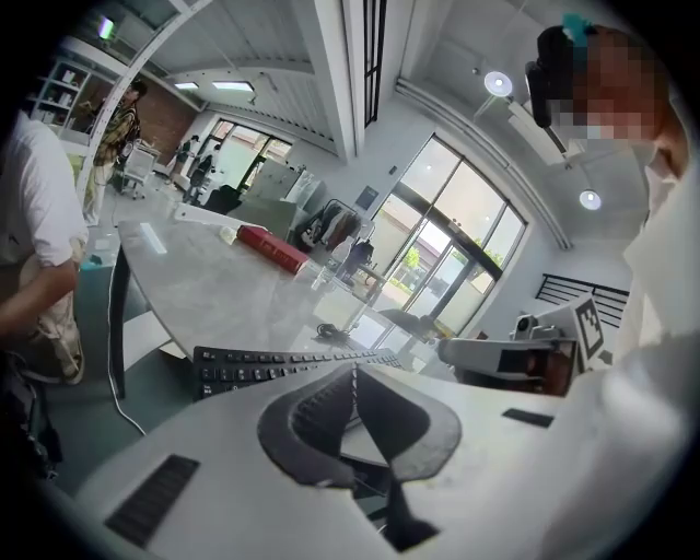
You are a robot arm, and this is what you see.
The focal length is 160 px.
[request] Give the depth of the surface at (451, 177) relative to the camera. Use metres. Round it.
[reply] about 3.15 metres
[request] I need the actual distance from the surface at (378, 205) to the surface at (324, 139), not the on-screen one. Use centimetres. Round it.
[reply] about 190 centimetres
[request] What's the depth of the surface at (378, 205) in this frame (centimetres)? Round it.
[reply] about 311 centimetres
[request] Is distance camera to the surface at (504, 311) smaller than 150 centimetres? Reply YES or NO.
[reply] NO
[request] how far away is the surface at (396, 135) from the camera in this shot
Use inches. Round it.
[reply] about 112 inches
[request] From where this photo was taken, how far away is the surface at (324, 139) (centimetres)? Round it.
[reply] about 284 centimetres
